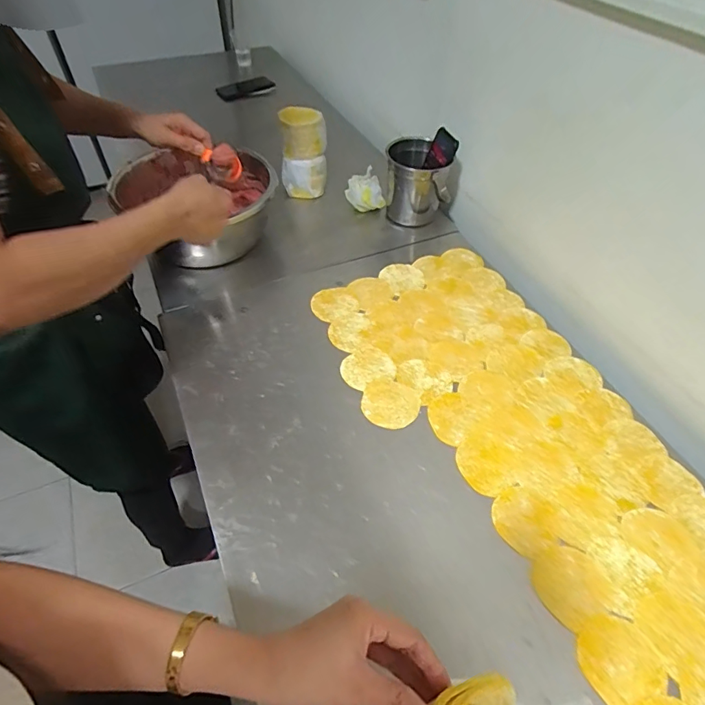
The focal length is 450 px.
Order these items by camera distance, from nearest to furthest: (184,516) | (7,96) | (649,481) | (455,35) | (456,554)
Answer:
(456,554) → (649,481) → (7,96) → (455,35) → (184,516)

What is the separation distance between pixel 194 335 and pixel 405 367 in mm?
352

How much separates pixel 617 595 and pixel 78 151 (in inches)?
41.74

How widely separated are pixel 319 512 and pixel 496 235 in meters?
0.620

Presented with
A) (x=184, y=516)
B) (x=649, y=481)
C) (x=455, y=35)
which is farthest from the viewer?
(x=184, y=516)

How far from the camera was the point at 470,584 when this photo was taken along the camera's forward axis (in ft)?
1.683

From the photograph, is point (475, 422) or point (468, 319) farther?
point (468, 319)

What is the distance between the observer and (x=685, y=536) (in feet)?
1.813

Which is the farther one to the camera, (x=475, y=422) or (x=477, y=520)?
(x=475, y=422)

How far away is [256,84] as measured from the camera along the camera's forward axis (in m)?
1.331

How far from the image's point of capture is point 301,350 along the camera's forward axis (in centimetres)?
72.8

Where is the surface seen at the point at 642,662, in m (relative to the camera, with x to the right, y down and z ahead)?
(0.296, 0.316, 0.465)

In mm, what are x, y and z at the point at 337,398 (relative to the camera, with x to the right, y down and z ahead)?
(-21, 68, 668)

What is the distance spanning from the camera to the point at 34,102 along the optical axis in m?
0.696

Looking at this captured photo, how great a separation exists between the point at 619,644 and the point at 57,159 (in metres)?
1.107

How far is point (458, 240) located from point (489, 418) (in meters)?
0.436

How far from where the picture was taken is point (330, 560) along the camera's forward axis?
52.7cm

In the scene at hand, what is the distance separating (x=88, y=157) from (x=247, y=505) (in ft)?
2.344

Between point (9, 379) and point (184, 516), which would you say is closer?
point (9, 379)

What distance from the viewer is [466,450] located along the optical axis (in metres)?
0.617

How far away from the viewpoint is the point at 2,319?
42.0cm

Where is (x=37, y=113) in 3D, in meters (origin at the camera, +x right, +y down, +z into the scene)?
(-0.500, -0.380, 0.719)

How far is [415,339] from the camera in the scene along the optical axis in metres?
0.742
